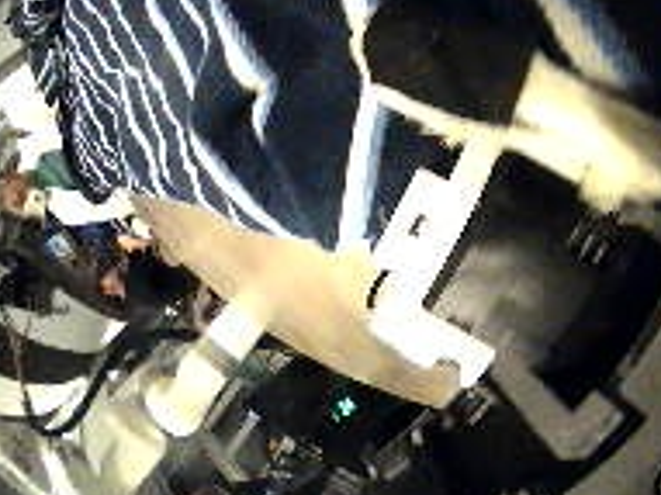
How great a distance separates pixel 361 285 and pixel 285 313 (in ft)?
0.484

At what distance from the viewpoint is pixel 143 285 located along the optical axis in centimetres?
130.6

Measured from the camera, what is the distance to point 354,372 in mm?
307

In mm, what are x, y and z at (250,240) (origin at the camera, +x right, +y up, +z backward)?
(-53, 4, -174)

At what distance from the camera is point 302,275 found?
0.165 meters

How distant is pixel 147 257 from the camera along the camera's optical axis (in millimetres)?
1434

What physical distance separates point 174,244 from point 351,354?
302mm

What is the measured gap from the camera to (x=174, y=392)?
418 mm

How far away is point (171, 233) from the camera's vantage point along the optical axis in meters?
0.335

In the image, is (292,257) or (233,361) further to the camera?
(233,361)

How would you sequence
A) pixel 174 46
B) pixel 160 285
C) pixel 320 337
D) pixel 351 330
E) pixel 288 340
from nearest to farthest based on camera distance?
pixel 174 46 → pixel 351 330 → pixel 320 337 → pixel 288 340 → pixel 160 285

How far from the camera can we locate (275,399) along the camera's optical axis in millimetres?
518

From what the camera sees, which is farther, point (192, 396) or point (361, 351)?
point (192, 396)

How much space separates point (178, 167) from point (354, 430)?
514 millimetres

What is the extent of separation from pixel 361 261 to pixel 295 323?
179 mm

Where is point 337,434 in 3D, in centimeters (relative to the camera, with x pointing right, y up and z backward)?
(0.3, -34.7, -43.5)

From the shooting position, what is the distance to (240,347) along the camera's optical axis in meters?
0.497

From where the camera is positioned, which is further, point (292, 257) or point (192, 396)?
point (192, 396)

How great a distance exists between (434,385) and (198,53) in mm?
271

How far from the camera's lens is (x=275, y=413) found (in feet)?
1.593

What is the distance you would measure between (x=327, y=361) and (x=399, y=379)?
134 millimetres

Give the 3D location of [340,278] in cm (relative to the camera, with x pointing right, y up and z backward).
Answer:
(0.5, -1.7, -14.1)

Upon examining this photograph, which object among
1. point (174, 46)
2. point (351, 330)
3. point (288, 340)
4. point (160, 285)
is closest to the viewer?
point (174, 46)
